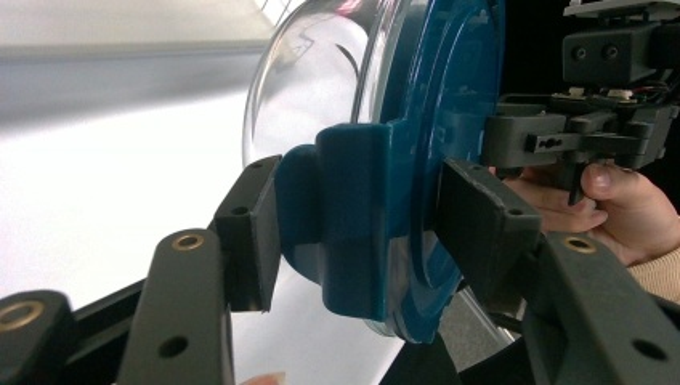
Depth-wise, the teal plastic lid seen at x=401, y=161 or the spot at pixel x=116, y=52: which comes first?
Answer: It's the teal plastic lid seen at x=401, y=161.
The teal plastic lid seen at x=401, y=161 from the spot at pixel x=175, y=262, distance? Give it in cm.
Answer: They're about 5.8 centimeters apart.
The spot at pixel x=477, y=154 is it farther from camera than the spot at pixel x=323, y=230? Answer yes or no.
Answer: Yes.
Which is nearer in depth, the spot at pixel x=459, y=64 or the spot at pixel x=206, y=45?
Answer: That's the spot at pixel x=459, y=64.
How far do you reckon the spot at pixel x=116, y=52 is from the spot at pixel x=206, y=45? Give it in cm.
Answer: My estimate is 7.5 centimeters.
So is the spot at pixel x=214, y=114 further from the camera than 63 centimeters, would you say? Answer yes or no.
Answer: No.
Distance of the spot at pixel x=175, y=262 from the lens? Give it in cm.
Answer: Close to 6.7 centimeters.
